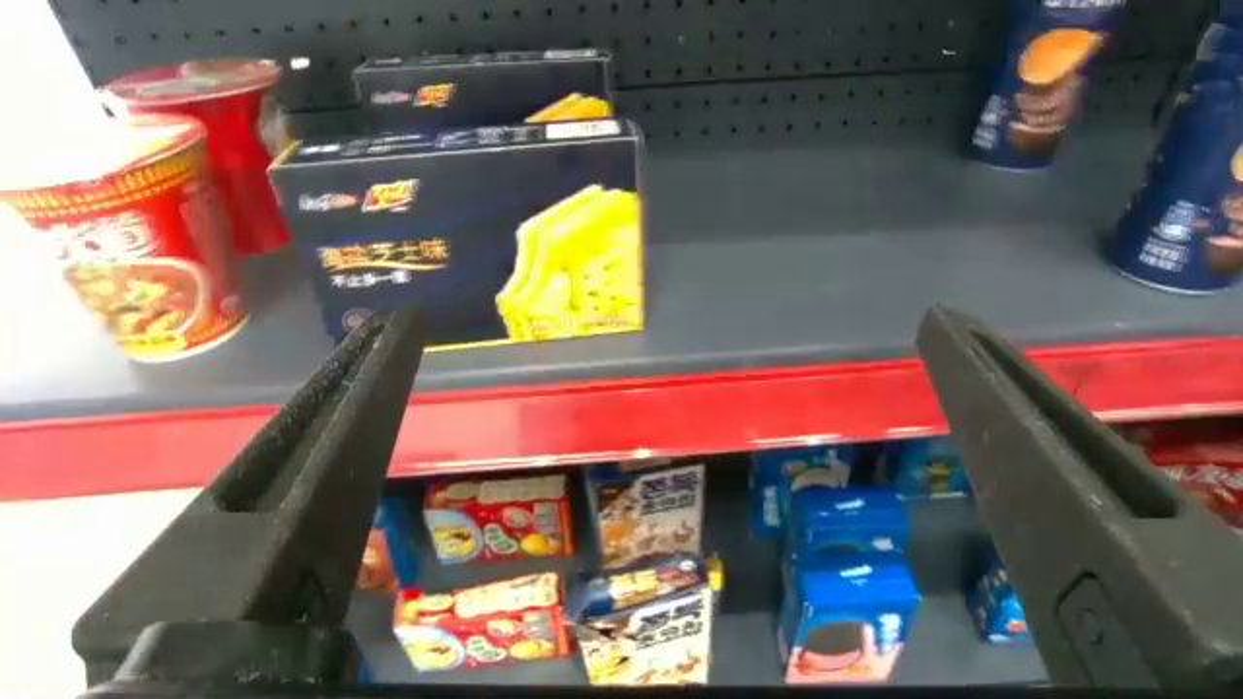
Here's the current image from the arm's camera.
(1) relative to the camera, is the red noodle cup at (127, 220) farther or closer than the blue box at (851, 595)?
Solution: closer
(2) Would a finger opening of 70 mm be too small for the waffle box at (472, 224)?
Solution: yep
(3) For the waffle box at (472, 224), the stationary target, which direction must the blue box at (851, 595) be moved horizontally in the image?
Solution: left
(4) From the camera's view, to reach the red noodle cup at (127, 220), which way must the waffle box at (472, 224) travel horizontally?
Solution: left
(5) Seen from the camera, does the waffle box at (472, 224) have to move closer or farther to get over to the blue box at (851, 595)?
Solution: farther
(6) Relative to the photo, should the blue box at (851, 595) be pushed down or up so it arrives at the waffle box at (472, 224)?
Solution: up
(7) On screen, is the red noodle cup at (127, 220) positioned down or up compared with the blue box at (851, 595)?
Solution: up
